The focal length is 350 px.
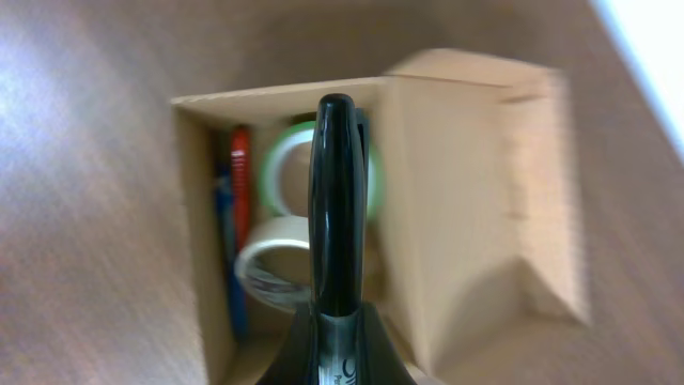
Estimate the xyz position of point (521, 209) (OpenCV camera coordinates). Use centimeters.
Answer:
(17.5, 1.7, 33.1)

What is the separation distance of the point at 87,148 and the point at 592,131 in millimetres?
471

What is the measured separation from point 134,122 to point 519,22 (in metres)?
0.371

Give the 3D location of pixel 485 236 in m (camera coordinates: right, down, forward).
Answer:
(0.138, 0.043, 0.326)

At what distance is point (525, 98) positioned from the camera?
32.8cm

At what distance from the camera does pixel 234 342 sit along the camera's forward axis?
0.963 feet

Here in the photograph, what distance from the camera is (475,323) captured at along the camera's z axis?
1.072ft

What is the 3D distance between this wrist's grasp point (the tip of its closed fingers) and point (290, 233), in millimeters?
167

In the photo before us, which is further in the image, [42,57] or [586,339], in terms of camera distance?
[586,339]

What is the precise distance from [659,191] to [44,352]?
59.3cm

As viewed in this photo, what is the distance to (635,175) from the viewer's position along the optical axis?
340 millimetres

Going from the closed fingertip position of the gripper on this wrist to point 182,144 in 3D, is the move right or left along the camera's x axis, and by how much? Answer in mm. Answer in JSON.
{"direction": "left", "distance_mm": 104}

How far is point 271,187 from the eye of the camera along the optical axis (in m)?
0.304

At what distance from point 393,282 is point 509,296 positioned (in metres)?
0.116

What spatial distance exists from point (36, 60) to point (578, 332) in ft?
1.829

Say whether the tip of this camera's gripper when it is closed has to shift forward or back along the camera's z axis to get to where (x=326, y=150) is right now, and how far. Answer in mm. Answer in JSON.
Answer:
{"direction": "back", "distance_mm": 17}

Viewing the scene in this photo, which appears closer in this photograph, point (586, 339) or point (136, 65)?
point (136, 65)

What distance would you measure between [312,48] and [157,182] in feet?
0.603

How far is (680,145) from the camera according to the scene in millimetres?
343

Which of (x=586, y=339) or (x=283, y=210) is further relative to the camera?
(x=586, y=339)

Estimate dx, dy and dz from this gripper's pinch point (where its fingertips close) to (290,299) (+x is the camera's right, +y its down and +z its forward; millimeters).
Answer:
(-42, 60, 208)

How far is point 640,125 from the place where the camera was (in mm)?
340

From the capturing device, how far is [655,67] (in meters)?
0.327

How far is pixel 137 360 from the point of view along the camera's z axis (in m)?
0.304

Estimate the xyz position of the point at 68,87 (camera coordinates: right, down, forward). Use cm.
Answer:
(-23.7, -9.1, 30.1)
